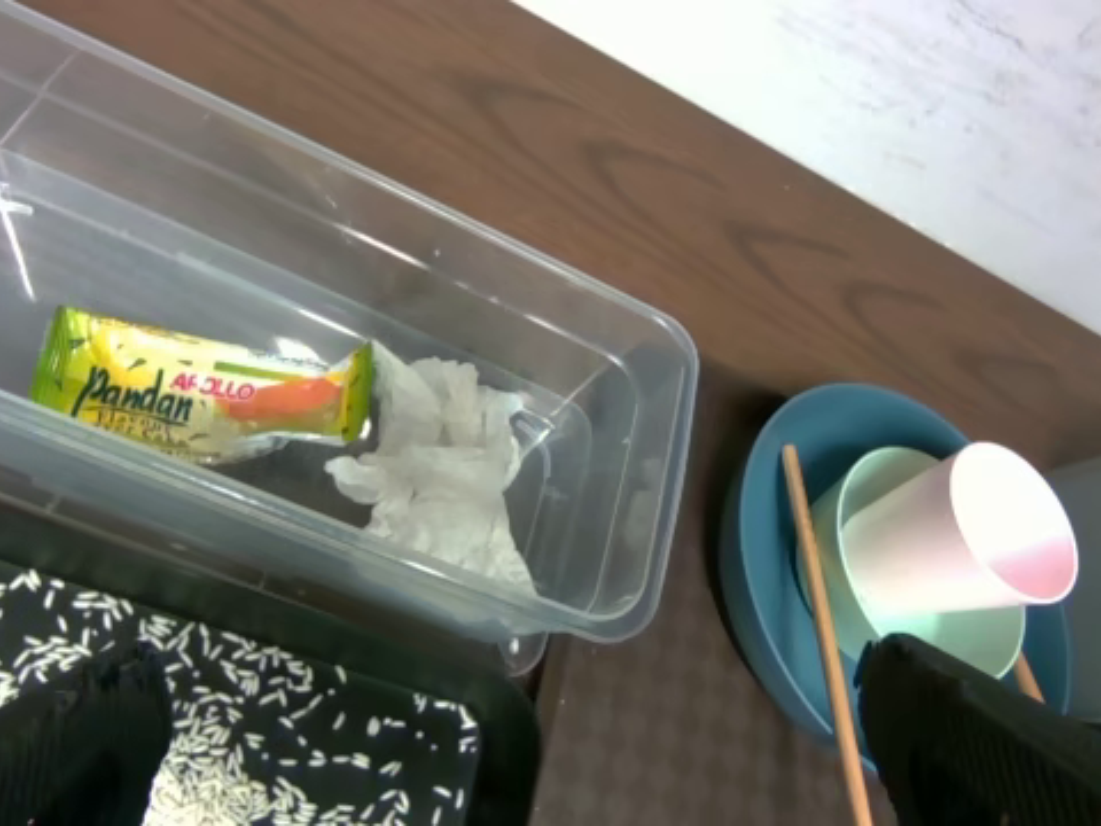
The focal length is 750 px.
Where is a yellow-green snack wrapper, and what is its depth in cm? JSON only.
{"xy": [200, 398], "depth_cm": 31.0}
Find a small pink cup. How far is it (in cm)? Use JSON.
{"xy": [959, 547], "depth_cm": 32.2}
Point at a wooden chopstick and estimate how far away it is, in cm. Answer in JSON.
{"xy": [792, 457], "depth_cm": 40.0}
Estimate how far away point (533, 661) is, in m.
0.321
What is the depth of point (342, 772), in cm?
28.3
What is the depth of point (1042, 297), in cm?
59.5
